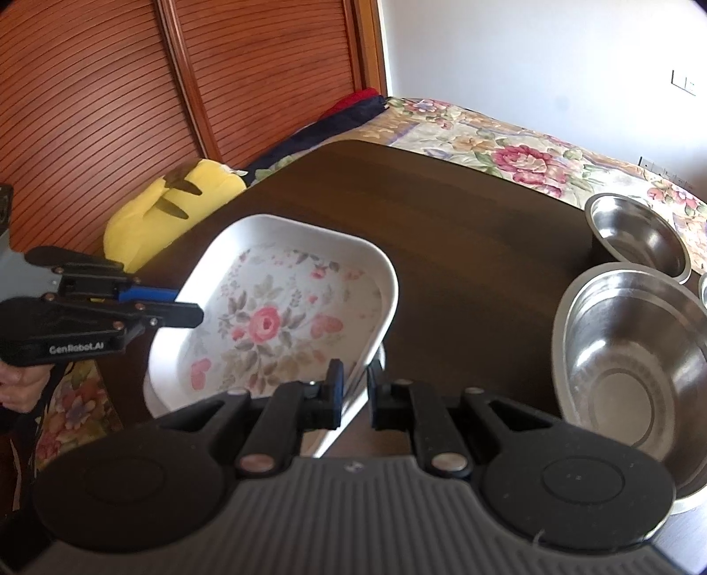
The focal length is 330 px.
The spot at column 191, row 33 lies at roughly 577 millimeters from the camera.
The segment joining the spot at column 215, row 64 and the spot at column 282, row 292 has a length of 879 millimeters.
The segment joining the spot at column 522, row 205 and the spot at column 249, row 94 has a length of 868 millimeters.
